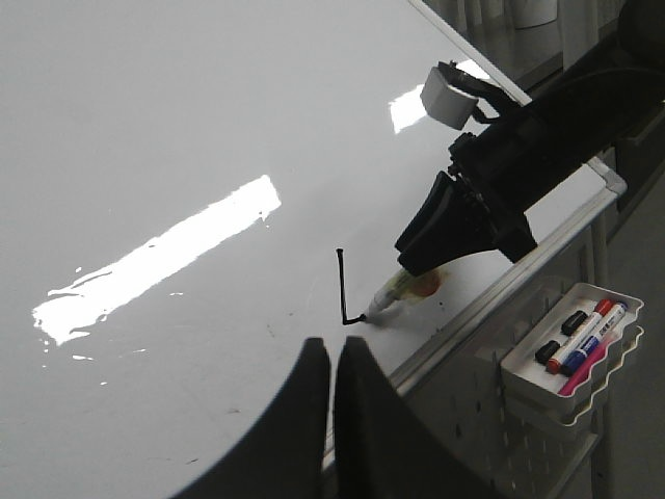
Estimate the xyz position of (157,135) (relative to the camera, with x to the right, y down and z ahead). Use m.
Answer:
(-0.161, -0.085, 0.471)

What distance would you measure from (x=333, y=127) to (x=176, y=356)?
28.3cm

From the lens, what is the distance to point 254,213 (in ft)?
1.511

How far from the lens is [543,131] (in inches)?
13.24

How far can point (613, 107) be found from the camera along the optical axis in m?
0.318

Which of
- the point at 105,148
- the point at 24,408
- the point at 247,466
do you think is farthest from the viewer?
the point at 105,148

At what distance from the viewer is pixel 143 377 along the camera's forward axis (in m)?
0.366

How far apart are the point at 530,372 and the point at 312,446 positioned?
589mm

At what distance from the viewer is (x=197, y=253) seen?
426 mm

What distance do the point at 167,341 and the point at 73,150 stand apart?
0.188 meters

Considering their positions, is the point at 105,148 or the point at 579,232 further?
the point at 579,232

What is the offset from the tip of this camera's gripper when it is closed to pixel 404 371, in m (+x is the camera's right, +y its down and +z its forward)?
(0.059, 0.083, 0.303)

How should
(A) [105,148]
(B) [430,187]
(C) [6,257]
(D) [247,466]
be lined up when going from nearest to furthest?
1. (D) [247,466]
2. (C) [6,257]
3. (A) [105,148]
4. (B) [430,187]

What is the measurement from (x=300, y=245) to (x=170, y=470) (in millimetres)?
200

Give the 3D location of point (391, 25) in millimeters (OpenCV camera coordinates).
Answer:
(74, -259, 657)

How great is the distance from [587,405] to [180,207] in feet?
1.582

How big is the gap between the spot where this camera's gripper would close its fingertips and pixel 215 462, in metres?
0.279

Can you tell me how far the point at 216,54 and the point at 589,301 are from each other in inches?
21.87

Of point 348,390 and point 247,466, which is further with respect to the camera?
point 348,390

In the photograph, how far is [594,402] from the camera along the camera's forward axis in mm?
583

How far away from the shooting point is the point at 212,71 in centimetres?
53.0

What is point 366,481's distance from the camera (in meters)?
0.064

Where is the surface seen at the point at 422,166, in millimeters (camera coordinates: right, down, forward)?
(95, -66, 547)

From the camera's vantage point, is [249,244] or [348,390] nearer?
[348,390]

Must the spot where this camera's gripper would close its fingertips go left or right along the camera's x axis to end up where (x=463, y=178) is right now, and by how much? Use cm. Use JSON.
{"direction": "right", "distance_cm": 9.3}

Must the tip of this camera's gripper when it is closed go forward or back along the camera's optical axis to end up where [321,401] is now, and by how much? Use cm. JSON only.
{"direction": "back", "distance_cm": 3.2}

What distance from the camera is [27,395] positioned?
13.41 inches
